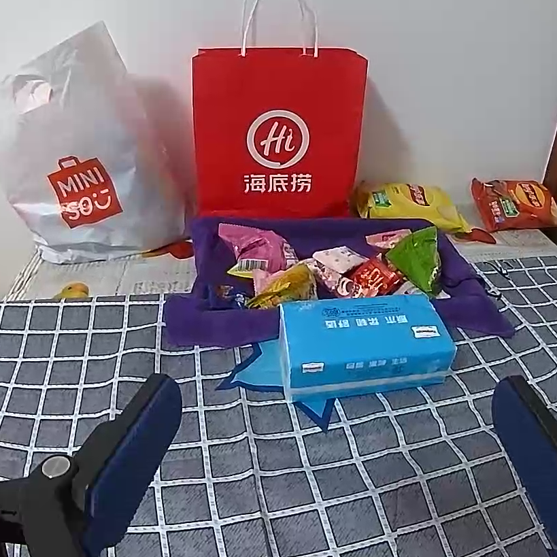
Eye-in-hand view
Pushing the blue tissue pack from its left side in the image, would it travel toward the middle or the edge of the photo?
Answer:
the edge
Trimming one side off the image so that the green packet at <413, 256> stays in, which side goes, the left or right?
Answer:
left
